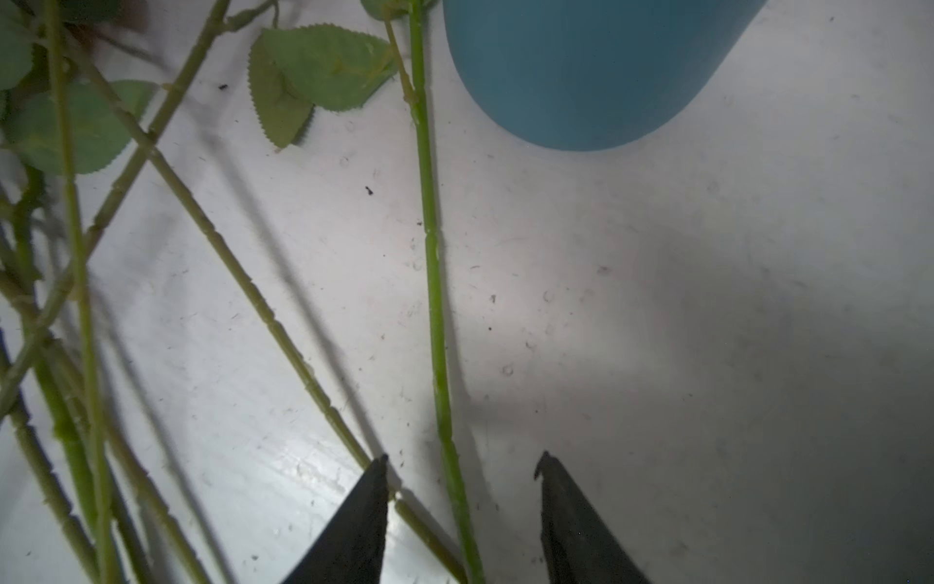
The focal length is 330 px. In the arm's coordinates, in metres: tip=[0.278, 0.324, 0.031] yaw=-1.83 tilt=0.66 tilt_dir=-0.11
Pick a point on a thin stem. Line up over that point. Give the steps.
Thin stem: pixel (209, 33)
Where the gripper would land: (469, 453)
Gap right in the image ≈ -0.115 m
Gap up in the image ≈ 0.165 m
Image right, in the arm's axes = (cos(yaw), sin(yaw)) = (cos(-1.83), sin(-1.83)) = (-0.256, -0.967)
Image up, in the arm's axes = (-sin(yaw), cos(yaw)) = (0.967, -0.256)
Move = gap right · image right + gap up · image up = -0.115 · (-0.256, -0.967) + 0.165 · (0.967, -0.256) = (0.189, 0.069) m
Goal = tip + move = (0.278, 0.324) + (0.189, 0.069) = (0.467, 0.393) m
Distance to move = √(0.189² + 0.069²) = 0.201 m
Lined up already (within 0.02 m)? 0.201 ≥ 0.02, so no
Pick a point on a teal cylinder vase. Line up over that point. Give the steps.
Teal cylinder vase: pixel (579, 71)
Where the gripper would land: (469, 453)
Gap right in the image ≈ 0.034 m
Gap up in the image ≈ 0.101 m
Image right, in the arm's axes = (cos(yaw), sin(yaw)) = (cos(-1.83), sin(-1.83)) = (-0.256, -0.967)
Image up, in the arm's axes = (-sin(yaw), cos(yaw)) = (0.967, -0.256)
Move = gap right · image right + gap up · image up = 0.034 · (-0.256, -0.967) + 0.101 · (0.967, -0.256) = (0.089, -0.059) m
Goal = tip + move = (0.278, 0.324) + (0.089, -0.059) = (0.367, 0.265) m
Distance to move = √(0.089² + (-0.059)²) = 0.107 m
Lined up already (within 0.02 m)? 0.107 ≥ 0.02, so no
